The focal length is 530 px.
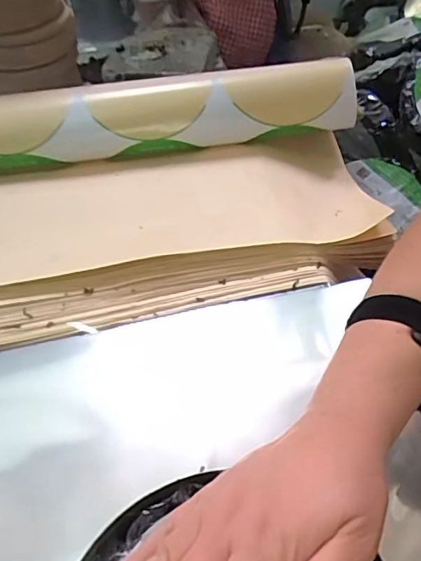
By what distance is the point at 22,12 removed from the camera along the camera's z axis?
0.758 meters

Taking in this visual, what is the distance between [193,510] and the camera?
0.272 metres

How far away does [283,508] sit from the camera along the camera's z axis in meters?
0.249

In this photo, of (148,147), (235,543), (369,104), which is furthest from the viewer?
(369,104)

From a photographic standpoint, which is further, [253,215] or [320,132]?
[320,132]

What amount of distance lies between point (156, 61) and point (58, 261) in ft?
1.320

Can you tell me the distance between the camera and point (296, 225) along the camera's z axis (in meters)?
0.549

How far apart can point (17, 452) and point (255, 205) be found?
0.323 m

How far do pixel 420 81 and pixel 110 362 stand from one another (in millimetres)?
554

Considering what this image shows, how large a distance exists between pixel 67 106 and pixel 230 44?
1.549ft

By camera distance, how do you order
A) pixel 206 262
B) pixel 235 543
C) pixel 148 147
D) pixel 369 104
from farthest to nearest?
pixel 369 104
pixel 148 147
pixel 206 262
pixel 235 543

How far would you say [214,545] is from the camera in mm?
245

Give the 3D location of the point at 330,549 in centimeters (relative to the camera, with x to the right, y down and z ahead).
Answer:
(5.6, 12.5, 23.4)

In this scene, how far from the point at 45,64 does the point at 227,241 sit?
0.422 meters

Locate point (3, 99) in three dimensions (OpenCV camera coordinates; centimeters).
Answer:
(-24.0, -21.1, 67.0)

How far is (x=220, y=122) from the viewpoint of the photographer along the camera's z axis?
629 millimetres

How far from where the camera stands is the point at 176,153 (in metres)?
0.647

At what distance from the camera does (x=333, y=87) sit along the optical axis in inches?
24.54

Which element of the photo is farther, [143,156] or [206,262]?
[143,156]

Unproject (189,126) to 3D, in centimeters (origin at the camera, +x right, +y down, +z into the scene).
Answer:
(-2.1, -18.0, 64.4)

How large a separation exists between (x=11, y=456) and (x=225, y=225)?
11.22 inches

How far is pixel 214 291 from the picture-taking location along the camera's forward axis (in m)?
0.519

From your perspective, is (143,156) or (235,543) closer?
(235,543)
